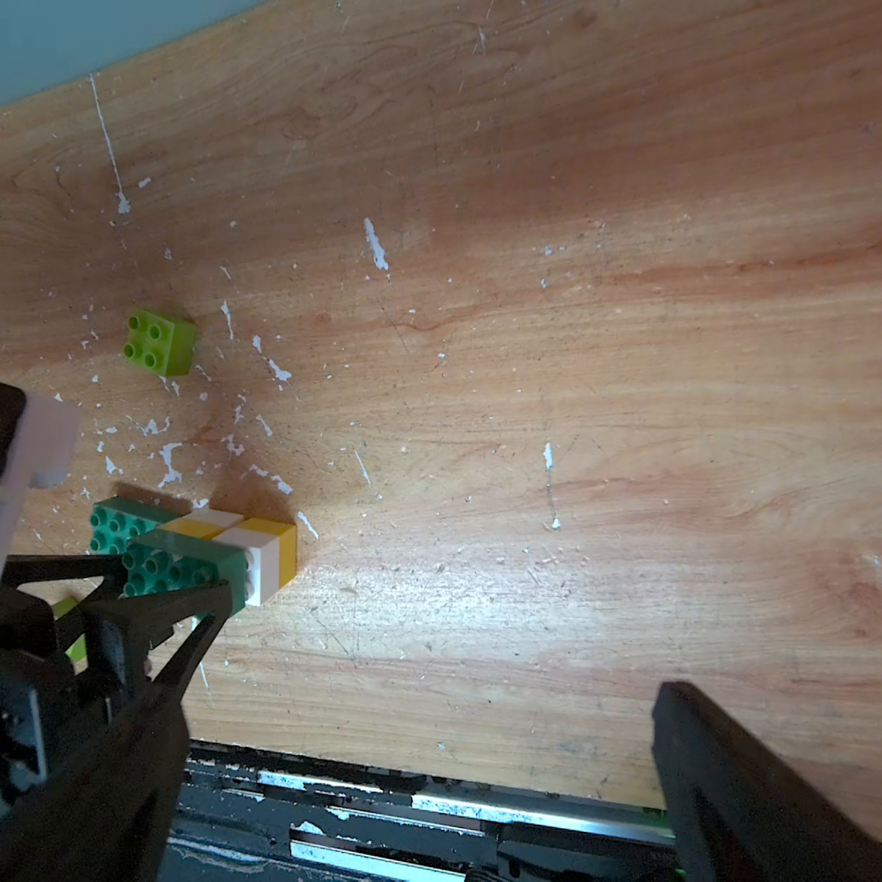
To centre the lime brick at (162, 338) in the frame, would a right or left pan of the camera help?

left

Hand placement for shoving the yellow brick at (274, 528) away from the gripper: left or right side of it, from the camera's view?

right

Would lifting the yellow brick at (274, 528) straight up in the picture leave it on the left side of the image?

yes

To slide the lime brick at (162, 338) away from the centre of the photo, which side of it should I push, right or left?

right

